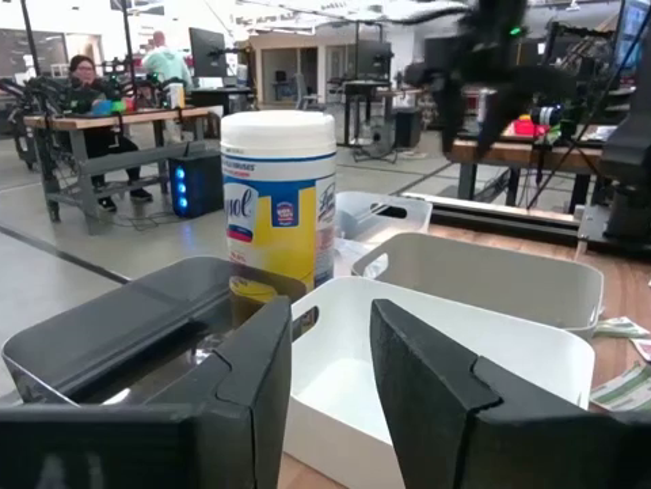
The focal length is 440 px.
Q: Along the gripper's own up/down axis, how far is the green strip @ (644,374) from the gripper's pointing line?
(a) up 6.8in (b) down 6.8in
A: (b)
Q: What planar move lines the claw up with the white tray @ (338,439), no forward motion?
(a) right 0.6in and down 5.6in (b) right 0.6in and up 5.6in
A: (a)
Q: left or right for the green strip @ (644,374)
(a) left (b) right
A: (b)
Q: Along the line the hand is pointing, how far ahead of the fingertips does the green strip @ (644,374) lie?
(a) 8.7in (b) 2.5in (c) 4.7in (d) 1.4in
A: (a)
